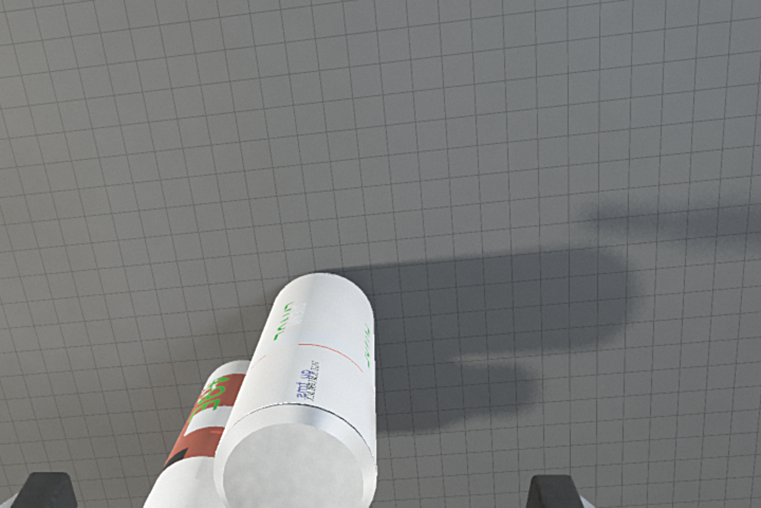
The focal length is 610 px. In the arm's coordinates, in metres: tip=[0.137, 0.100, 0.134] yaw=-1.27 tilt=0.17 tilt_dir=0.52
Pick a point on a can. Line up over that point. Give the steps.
Can: at (305, 404)
Going straight down, the gripper lands at: (337, 259)
Offset right in the picture ≈ -0.003 m
Offset up in the picture ≈ -0.006 m
Picture right, in the arm's axes = (cos(yaw), sin(yaw)) = (cos(-1.27), sin(-1.27)) = (0.296, -0.955)
Picture up, in the arm's axes = (-sin(yaw), cos(yaw)) = (0.955, 0.296)
Move = offset right · picture right + offset up · picture up = -0.003 · (0.296, -0.955) + (-0.006) · (0.955, 0.296) = (-0.007, 0.001) m
New position = tip + move = (0.137, 0.100) + (-0.007, 0.001) = (0.130, 0.101) m
Distance to move = √((-0.007)² + 0.001²) = 0.007 m
Lined up already (within 0.02 m)? 0.007 < 0.02, so yes
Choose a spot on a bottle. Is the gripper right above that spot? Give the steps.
Bottle: at (200, 445)
Going straight down, the gripper lands at: (337, 259)
Offset right in the picture ≈ -0.054 m
Offset up in the picture ≈ -0.059 m
Picture right, in the arm's axes = (cos(yaw), sin(yaw)) = (cos(-1.27), sin(-1.27)) = (0.296, -0.955)
Picture up, in the arm's axes = (-sin(yaw), cos(yaw)) = (0.955, 0.296)
Move = offset right · picture right + offset up · picture up = -0.054 · (0.296, -0.955) + (-0.059) · (0.955, 0.296) = (-0.072, 0.034) m
New position = tip + move = (0.137, 0.100) + (-0.072, 0.034) = (0.065, 0.134) m
Distance to move = √((-0.072)² + 0.034²) = 0.080 m
Lined up (within 0.02 m)? 0.080 ≥ 0.02, so no
